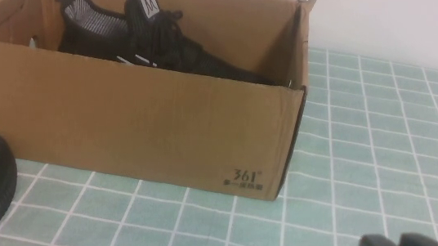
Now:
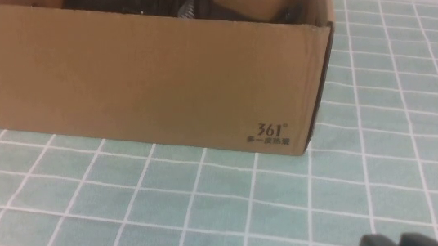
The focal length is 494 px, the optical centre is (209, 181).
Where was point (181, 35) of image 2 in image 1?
[174, 88]
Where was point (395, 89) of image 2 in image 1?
[366, 144]
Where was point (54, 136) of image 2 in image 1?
[46, 165]
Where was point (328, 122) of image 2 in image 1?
[303, 171]
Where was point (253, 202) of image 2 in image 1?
[229, 244]
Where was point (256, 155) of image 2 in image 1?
[235, 199]
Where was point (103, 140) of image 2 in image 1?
[92, 174]
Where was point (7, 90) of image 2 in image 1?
[5, 122]
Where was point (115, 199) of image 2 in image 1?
[100, 232]
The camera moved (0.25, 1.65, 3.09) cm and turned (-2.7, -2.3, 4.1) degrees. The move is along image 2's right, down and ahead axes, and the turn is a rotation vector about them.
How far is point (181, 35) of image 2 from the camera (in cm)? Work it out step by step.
Same point in image 1: (174, 88)
Lens distortion: small
Without the rotation = (174, 88) rotated by (2.7, 2.3, -4.1) degrees = (186, 66)
Disparity in y = 66 - 35 = 31 px
Pixels from centre = 66 - 181 = -115 px
Depth = (focal length * move down - pixels from centre * move ahead) / disparity = (494 * 1.65 - (-115) * 3.09) / 31 = (815.1 - (-355.35)) / 31 = 1170.45 / 31 = 37.8 cm
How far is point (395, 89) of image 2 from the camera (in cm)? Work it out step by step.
Same point in image 1: (366, 144)
Lens distortion: small
Without the rotation = (366, 144) rotated by (2.7, 2.3, -4.1) degrees = (385, 108)
Disparity in y = 108 - 89 = 19 px
Pixels from centre = 108 - 181 = -73 px
Depth = (focal length * move down - pixels from centre * move ahead) / disparity = (494 * 1.65 - (-73) * 3.09) / 19 = (815.1 - (-225.57)) / 19 = 1040.67 / 19 = 54.8 cm
